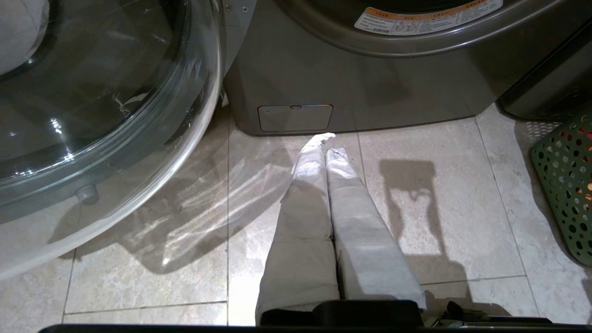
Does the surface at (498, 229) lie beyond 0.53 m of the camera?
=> yep
